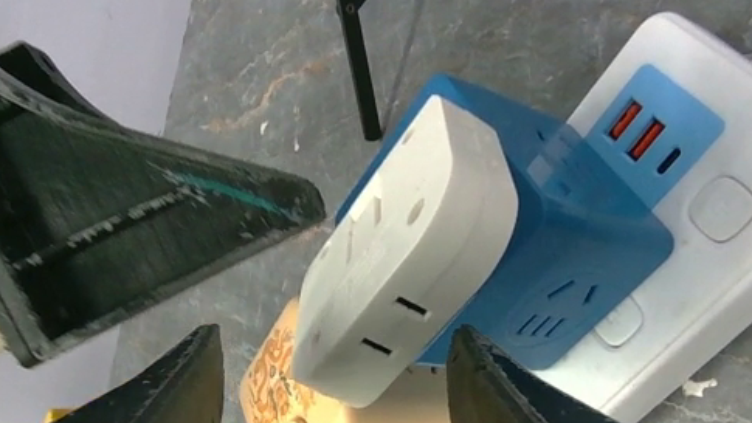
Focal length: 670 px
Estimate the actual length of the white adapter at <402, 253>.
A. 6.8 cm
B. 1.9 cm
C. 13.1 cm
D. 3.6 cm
A
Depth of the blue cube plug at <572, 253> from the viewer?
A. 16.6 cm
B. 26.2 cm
A
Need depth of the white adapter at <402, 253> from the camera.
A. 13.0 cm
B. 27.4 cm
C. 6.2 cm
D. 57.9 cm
A
